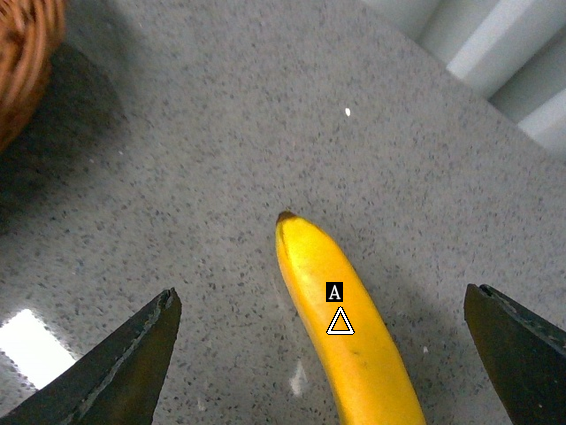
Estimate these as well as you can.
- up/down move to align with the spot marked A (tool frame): 4.7 cm down
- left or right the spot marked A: right
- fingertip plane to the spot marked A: 3.6 cm
